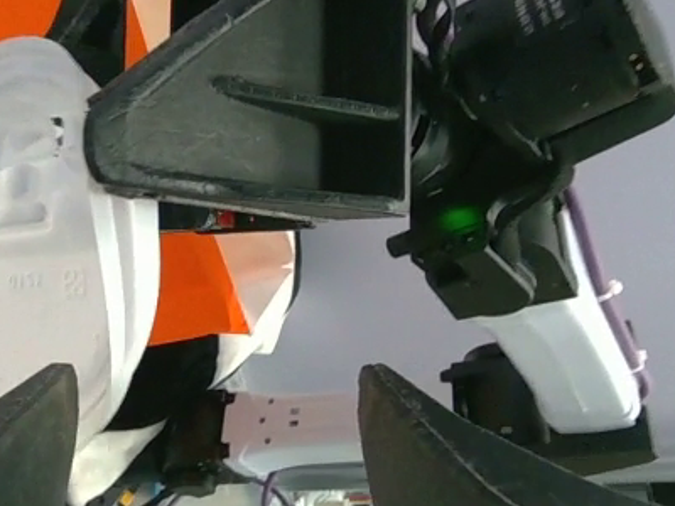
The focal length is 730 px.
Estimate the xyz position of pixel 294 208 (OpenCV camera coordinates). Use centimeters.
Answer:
(-1.0, -1.0, 16.3)

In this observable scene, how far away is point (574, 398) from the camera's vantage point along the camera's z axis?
1.506 feet

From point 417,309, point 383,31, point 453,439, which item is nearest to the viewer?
point 453,439

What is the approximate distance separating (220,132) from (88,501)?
557 mm

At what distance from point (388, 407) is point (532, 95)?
164mm

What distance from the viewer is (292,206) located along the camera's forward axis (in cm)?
16.1

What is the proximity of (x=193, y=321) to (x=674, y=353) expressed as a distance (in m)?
0.63

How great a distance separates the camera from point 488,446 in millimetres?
100

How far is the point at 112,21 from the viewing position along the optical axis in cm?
23.0

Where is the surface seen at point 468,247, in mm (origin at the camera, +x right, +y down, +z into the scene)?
(51, -2, 302)

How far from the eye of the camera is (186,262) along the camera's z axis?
391mm

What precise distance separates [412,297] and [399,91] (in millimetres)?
742

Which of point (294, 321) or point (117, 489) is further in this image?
point (294, 321)

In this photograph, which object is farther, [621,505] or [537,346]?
[537,346]

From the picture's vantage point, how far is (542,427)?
1.641 ft

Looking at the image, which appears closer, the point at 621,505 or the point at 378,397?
the point at 621,505

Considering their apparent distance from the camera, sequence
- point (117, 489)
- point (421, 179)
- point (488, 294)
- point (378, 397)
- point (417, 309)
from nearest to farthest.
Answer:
point (378, 397), point (421, 179), point (488, 294), point (117, 489), point (417, 309)

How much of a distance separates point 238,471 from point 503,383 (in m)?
0.24

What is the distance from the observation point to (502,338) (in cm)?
40.6

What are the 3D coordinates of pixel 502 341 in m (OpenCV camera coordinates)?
(0.087, 0.048, 0.409)

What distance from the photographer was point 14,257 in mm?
159

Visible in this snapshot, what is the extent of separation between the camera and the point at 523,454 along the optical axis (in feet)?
0.33

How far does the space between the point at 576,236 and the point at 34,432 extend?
0.33 meters
